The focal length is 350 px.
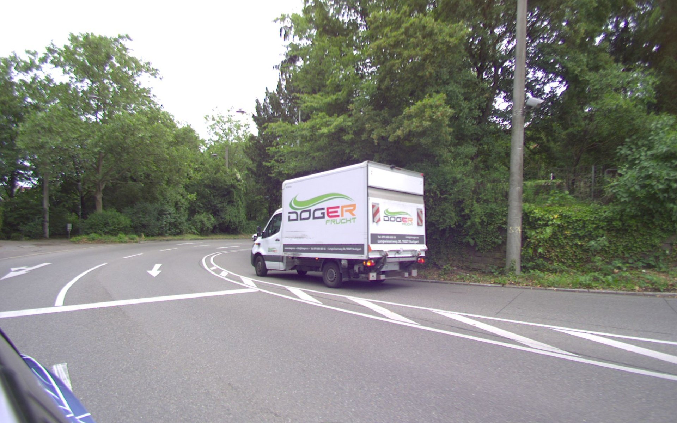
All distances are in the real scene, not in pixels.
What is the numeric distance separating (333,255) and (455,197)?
4154 millimetres

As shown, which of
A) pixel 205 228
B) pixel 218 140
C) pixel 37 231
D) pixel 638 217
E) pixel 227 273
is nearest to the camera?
pixel 638 217

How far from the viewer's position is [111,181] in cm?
3112

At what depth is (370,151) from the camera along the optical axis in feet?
40.6

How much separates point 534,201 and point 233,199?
38224 millimetres

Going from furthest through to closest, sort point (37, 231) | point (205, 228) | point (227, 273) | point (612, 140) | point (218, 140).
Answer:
1. point (218, 140)
2. point (205, 228)
3. point (37, 231)
4. point (227, 273)
5. point (612, 140)

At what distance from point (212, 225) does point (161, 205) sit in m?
8.08

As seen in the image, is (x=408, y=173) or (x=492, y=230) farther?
(x=492, y=230)

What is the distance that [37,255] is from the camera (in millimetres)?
18612

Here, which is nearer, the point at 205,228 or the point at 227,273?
the point at 227,273

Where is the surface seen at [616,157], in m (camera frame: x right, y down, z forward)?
(8.32, -1.52, 10.34)

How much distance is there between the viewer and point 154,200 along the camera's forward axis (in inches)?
1369

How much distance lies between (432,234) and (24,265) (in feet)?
51.9

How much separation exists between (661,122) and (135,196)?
38.1m

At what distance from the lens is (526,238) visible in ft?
32.3

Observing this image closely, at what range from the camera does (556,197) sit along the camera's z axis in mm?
11801

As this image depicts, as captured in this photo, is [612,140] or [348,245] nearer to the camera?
[348,245]

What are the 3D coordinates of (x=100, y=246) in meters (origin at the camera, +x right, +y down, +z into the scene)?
(-17.34, 2.65, 26.17)

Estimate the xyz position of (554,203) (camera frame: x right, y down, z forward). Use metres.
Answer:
(6.73, -0.20, 10.72)

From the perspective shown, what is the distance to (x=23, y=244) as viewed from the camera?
2533 cm

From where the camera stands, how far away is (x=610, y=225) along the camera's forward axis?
887 cm

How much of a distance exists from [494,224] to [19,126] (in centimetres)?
3469

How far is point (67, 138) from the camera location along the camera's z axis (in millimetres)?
23379
